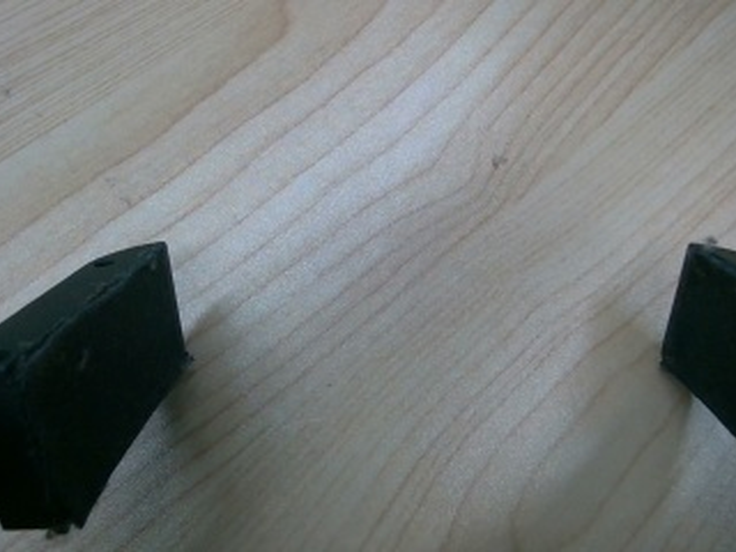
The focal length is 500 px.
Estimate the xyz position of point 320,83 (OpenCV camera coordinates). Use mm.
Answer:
(-12, -51, 134)

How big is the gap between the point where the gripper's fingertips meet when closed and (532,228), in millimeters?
28

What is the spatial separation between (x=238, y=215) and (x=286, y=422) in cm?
4.9

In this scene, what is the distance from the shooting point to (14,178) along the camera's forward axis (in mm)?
125

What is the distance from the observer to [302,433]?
10.0 cm

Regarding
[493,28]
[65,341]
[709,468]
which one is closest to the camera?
[65,341]

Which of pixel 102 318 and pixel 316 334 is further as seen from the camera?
pixel 316 334

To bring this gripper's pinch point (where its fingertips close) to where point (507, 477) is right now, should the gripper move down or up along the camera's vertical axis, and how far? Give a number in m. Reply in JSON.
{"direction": "down", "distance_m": 0.037}

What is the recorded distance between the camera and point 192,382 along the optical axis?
0.343 ft

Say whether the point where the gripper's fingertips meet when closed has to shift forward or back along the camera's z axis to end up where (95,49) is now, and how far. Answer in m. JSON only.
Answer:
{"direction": "forward", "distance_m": 0.029}

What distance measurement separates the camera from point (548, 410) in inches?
3.94

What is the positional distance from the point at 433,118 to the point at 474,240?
3.6 centimetres

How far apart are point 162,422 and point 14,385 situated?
46mm

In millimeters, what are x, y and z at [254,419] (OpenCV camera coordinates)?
(-23, 29, 101)

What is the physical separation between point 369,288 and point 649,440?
0.065 metres

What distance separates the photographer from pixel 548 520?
0.093 meters

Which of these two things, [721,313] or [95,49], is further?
[95,49]

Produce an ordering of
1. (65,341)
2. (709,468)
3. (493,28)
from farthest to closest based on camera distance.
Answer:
(493,28) > (709,468) > (65,341)

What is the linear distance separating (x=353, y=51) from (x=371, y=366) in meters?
0.087

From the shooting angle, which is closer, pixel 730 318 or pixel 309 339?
pixel 730 318

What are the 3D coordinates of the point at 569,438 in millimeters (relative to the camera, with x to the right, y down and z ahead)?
(40, 32, 98)

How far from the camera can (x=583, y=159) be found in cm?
12.2

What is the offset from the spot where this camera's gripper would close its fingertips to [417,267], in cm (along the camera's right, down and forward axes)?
(-0.3, -0.4, 0.1)

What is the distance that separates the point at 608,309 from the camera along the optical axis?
10.8 centimetres

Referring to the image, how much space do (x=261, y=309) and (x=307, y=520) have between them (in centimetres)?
4.4

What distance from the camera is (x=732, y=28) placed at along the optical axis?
138 millimetres

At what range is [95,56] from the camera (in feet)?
0.457
